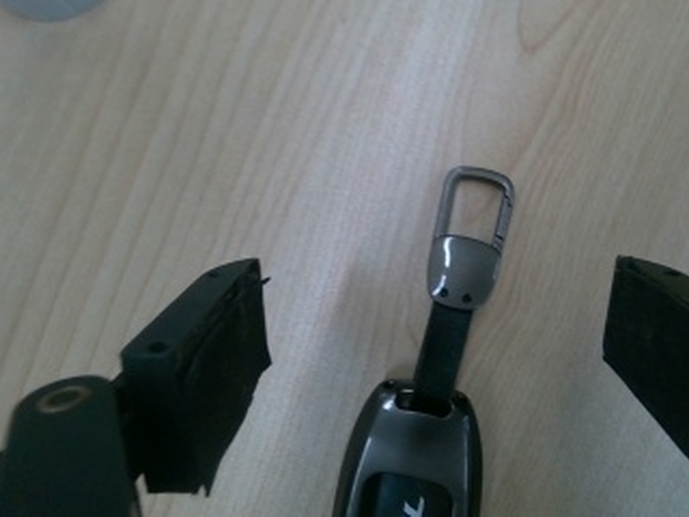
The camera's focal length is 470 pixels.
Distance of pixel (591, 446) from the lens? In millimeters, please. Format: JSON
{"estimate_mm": 135}

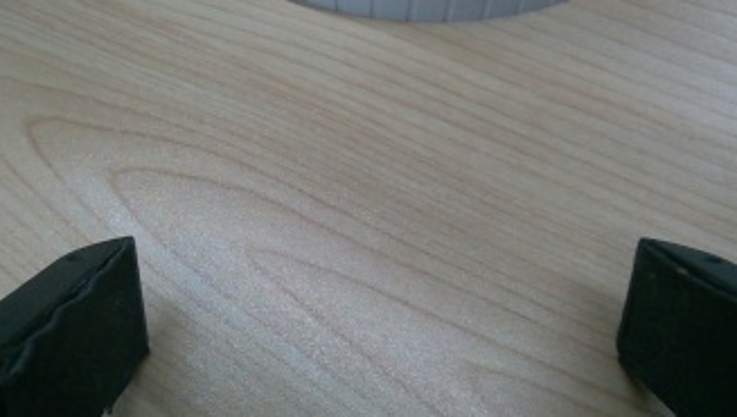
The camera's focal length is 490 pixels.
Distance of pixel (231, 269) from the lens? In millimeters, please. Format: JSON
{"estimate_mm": 100}

